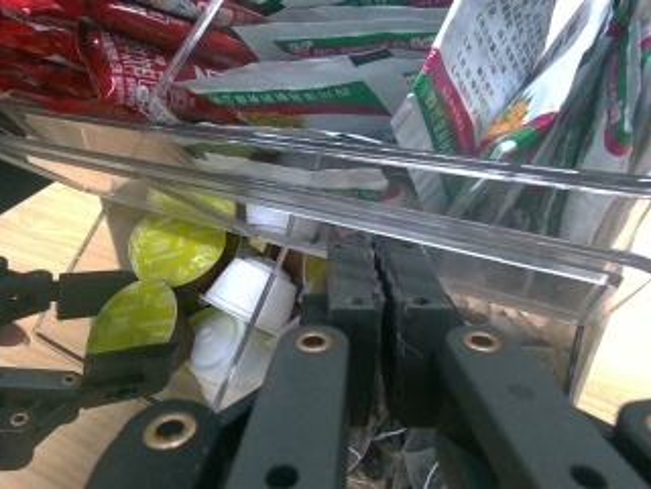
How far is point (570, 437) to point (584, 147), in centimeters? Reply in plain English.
Straight-line distance, point (570, 437) to point (584, 147): 8.7 centimeters.
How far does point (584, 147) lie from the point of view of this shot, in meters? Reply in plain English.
In camera coordinates, point (584, 147) has a depth of 0.112 meters.
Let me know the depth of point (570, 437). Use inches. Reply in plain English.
The range from the camera to point (570, 437) is 2.0 inches.
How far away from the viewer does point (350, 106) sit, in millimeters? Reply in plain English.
From the lens, point (350, 106) is about 129 millimeters away.
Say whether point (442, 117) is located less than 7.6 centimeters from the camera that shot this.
no
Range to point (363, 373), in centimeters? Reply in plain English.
The distance between the lens and point (363, 373) is 7.9 centimeters.
